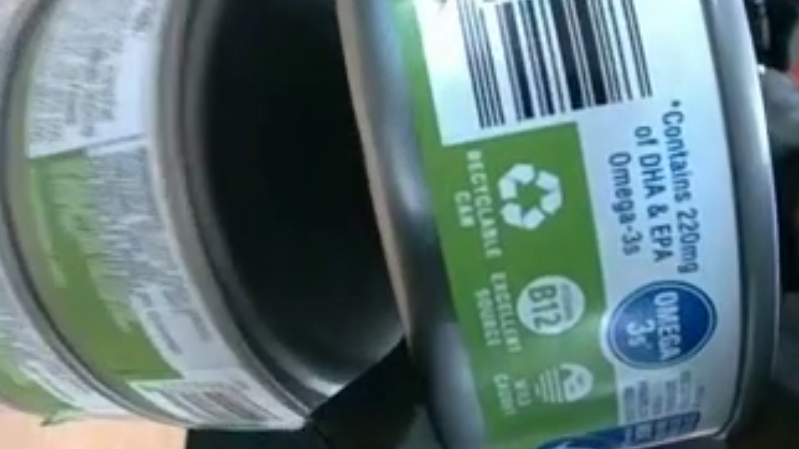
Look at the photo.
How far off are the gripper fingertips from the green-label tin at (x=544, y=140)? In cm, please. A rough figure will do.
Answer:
It's 4 cm.
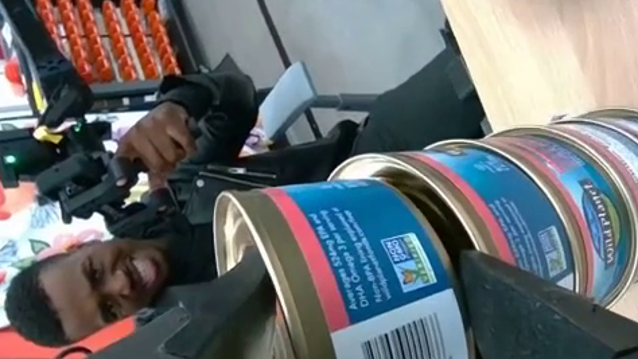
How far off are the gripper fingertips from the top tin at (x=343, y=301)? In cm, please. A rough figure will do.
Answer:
It's 2 cm.
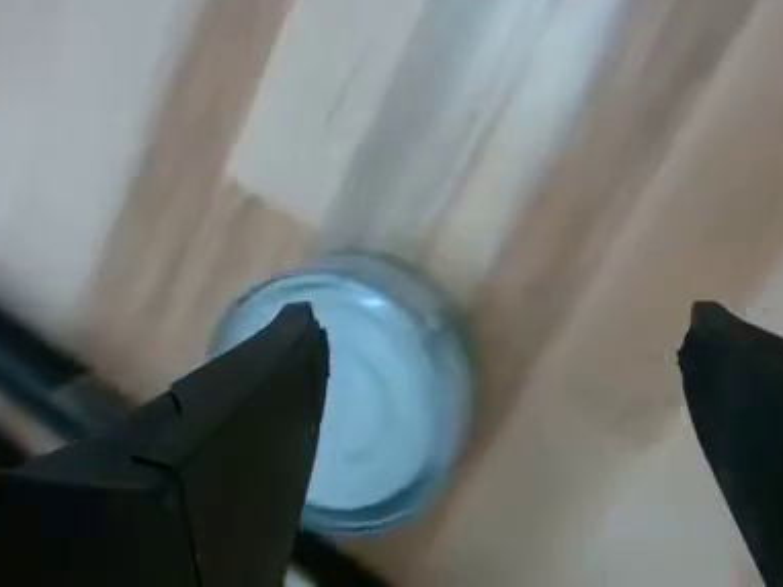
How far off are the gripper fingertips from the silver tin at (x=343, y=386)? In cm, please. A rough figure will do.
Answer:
It's 11 cm.
